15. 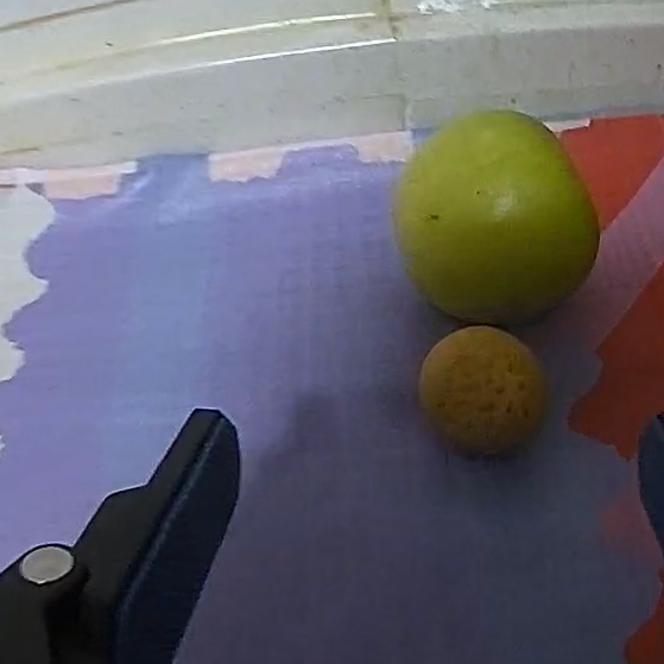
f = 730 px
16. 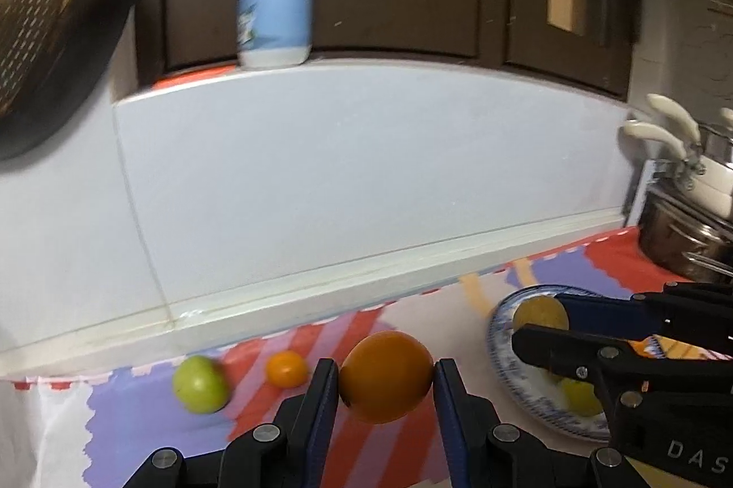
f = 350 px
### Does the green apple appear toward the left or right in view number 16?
Left.

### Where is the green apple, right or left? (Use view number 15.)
Right.

